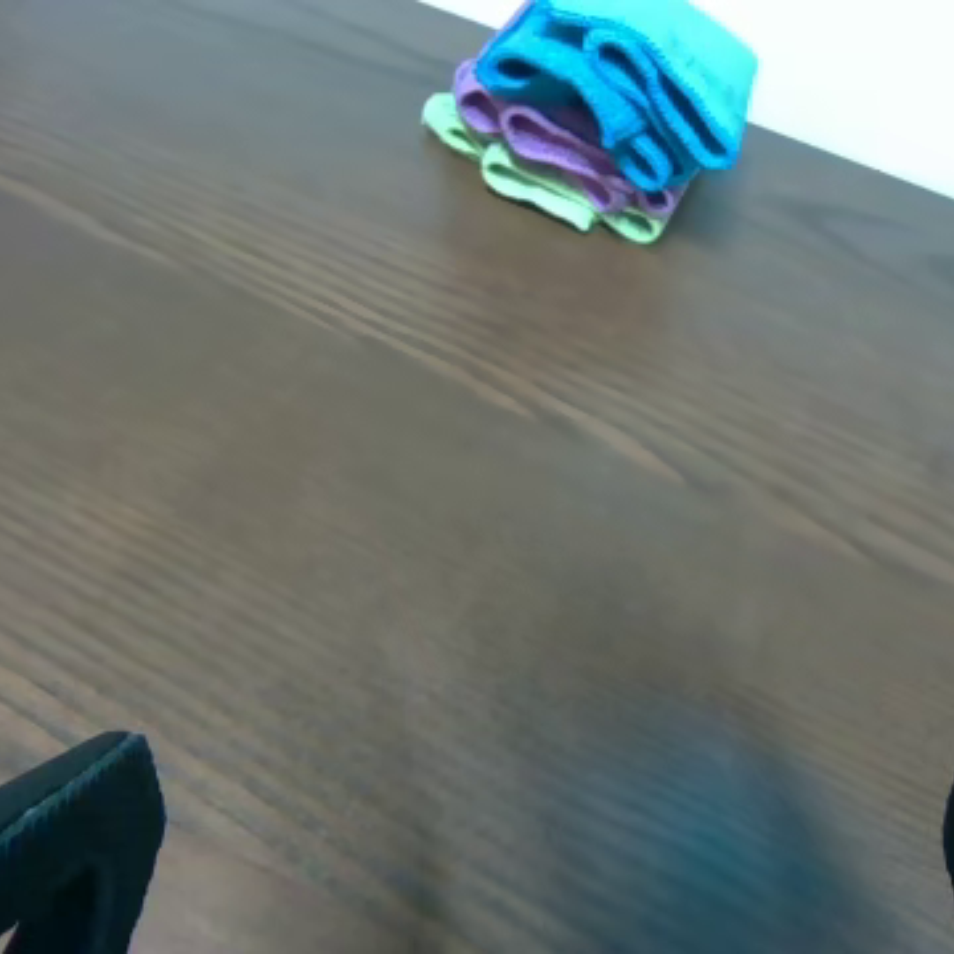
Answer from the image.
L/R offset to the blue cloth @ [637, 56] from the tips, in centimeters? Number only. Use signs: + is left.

-3.7

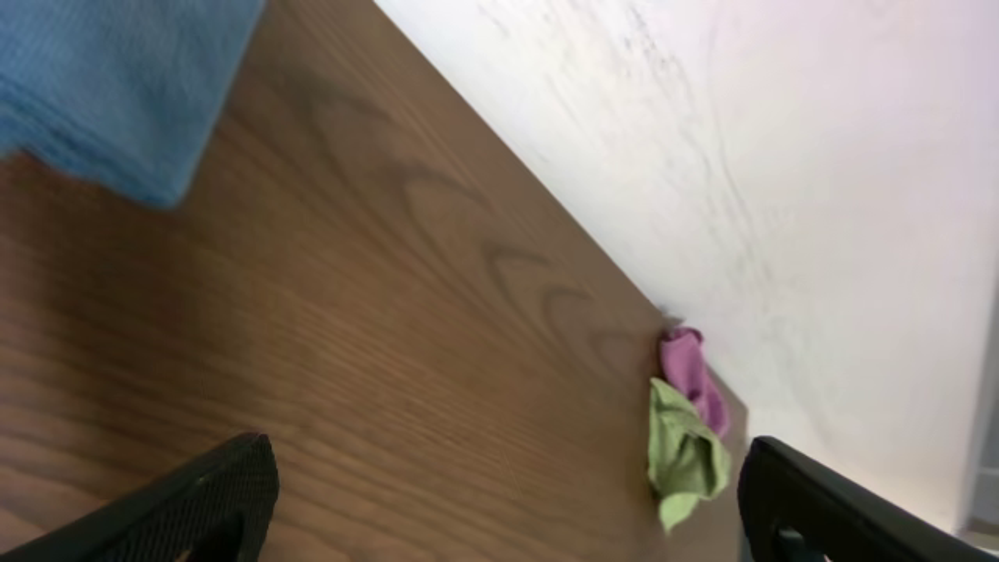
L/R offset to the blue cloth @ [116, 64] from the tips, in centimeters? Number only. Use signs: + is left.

12.4

